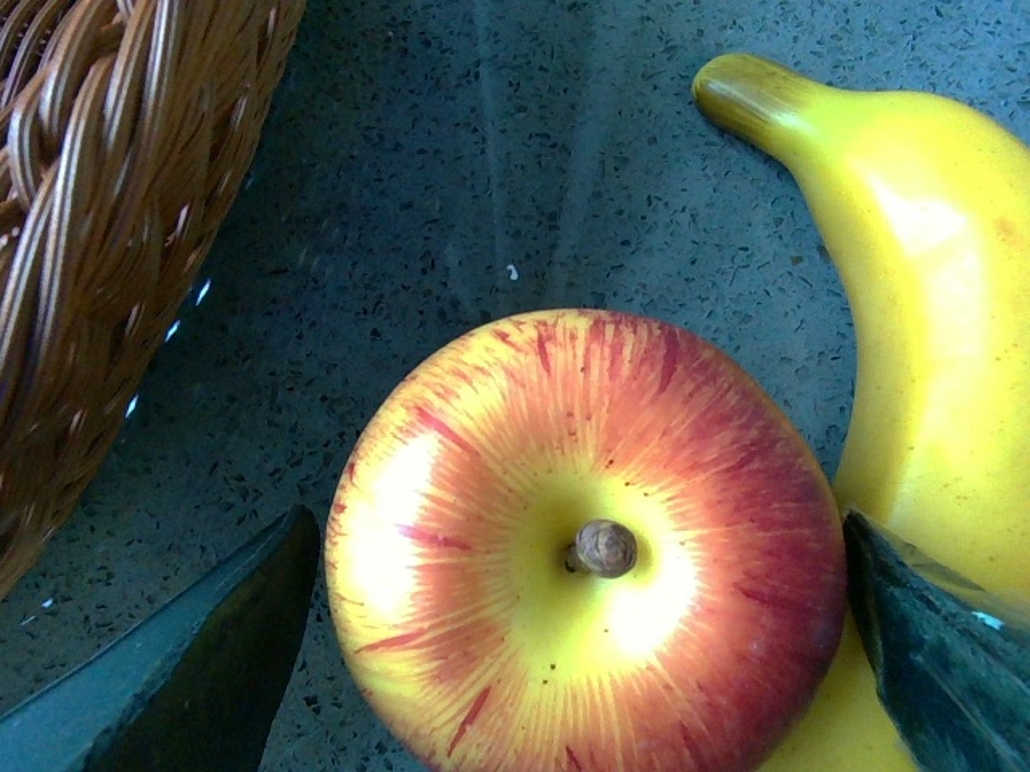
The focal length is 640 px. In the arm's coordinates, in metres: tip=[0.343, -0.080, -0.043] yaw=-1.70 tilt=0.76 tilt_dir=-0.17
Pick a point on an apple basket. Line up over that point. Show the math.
Apple basket: at (134, 100)
Where the gripper would land: (569, 528)
Offset right in the image ≈ -0.058 m
Offset up in the image ≈ 0.048 m
Image right, in the arm's axes = (cos(yaw), sin(yaw)) = (cos(-1.70), sin(-1.70)) = (-0.129, -0.992)
Image up, in the arm's axes = (-sin(yaw), cos(yaw)) = (0.992, -0.129)
Move = offset right * image right + offset up * image up = -0.058 * (-0.129, -0.992) + 0.048 * (0.992, -0.129) = (0.055, 0.051) m
Target = tip + move = (0.343, -0.080) + (0.055, 0.051) = (0.398, -0.029) m
Length of the move = sqrt(0.055^2 + 0.051^2) = 0.075 m
Lined up to begin with (within 0.02 m)? 0.075 >= 0.02, so no
